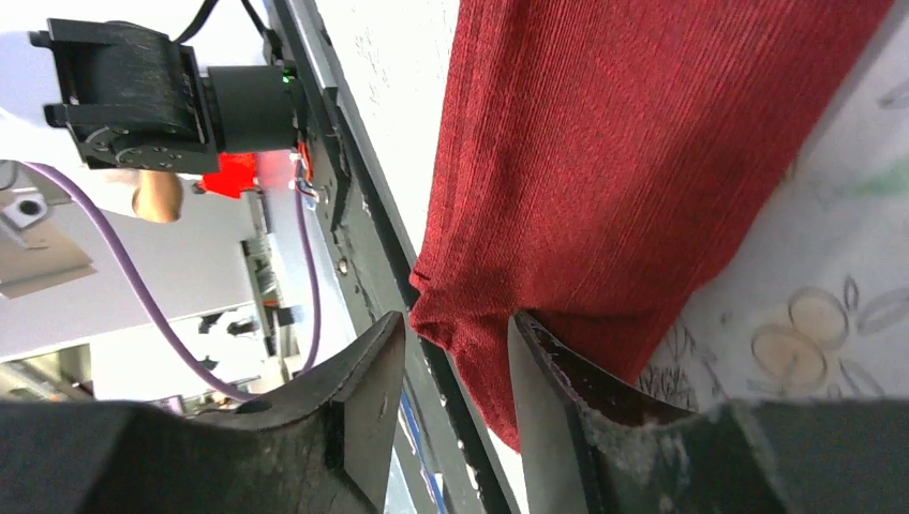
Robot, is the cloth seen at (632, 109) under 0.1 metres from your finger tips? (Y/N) Y
